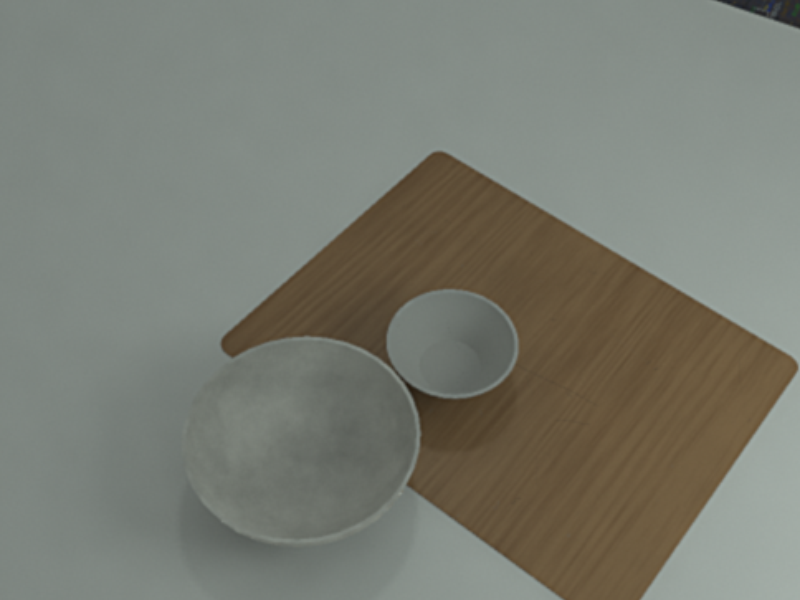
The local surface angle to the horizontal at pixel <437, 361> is 0 deg.
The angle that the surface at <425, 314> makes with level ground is 55 deg.
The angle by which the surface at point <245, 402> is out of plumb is 42 deg.
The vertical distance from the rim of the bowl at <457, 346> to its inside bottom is 4cm.
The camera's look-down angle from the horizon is 52 deg.
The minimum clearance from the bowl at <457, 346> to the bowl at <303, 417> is 1cm.
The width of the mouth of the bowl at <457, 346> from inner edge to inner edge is 10cm.
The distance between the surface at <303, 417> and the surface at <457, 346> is 15cm.
